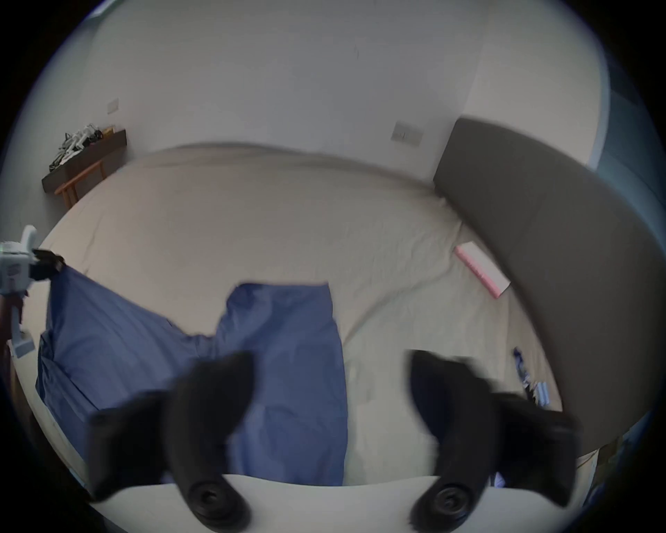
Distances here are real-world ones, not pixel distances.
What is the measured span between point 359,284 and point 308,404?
0.769 feet

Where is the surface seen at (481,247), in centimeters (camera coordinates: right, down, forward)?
(57.1, -7.2, 61.8)

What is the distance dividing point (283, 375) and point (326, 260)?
242 millimetres

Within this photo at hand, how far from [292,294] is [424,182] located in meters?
1.117

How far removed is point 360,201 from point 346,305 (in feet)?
1.410

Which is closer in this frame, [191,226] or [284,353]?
[284,353]

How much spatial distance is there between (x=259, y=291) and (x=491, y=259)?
2.474 feet

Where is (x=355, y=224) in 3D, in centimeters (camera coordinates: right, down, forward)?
(6.2, -11.5, 52.9)

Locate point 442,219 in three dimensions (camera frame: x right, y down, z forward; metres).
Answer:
(0.443, -0.190, 0.706)

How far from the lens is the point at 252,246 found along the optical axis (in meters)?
0.394

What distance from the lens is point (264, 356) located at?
0.243 metres

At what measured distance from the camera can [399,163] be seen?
104.0 centimetres

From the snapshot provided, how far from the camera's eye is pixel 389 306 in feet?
1.155

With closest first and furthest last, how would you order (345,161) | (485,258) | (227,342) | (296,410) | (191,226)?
(296,410) → (227,342) → (191,226) → (485,258) → (345,161)

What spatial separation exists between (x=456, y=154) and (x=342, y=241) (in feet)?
2.960

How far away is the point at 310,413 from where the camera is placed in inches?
7.97

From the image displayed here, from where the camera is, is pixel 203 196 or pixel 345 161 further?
pixel 345 161

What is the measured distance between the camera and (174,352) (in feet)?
0.685

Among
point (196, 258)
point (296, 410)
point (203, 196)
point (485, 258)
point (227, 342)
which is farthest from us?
point (485, 258)

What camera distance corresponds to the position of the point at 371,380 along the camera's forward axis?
0.251 metres

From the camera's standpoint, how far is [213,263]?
34.0 centimetres

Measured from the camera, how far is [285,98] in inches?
30.32

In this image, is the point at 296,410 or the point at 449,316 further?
the point at 449,316
